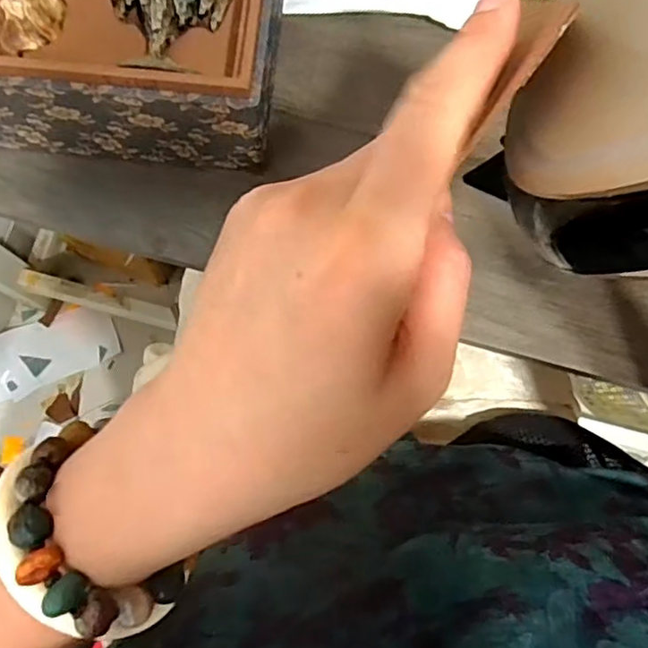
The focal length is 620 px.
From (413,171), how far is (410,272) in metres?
0.02

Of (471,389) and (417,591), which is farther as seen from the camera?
(471,389)

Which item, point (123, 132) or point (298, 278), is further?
point (123, 132)

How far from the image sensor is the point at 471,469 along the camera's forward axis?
0.40 m

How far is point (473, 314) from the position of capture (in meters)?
0.41

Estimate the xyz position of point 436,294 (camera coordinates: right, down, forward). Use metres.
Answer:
(0.031, -0.009, 0.174)

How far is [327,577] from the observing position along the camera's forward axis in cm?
26.3

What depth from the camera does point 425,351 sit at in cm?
16.9

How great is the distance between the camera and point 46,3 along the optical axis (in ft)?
1.21

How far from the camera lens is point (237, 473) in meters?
0.17

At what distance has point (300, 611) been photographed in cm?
24.6

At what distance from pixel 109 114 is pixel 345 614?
0.29 metres

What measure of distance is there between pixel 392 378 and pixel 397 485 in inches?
9.04

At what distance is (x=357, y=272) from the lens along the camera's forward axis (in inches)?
5.57

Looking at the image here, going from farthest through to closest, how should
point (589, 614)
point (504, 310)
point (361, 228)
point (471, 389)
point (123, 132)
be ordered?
point (471, 389) → point (504, 310) → point (123, 132) → point (589, 614) → point (361, 228)

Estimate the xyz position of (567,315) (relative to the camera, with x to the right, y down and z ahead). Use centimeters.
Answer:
(16.0, -0.7, 41.6)

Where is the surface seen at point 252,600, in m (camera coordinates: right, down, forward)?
(-0.028, 0.109, 0.251)

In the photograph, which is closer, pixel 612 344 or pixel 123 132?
pixel 123 132

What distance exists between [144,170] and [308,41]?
0.16 m

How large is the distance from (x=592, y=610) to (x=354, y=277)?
183 mm

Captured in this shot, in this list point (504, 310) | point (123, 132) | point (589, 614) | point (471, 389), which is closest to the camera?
point (589, 614)

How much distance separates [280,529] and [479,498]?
135 mm

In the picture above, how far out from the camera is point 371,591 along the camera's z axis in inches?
9.70
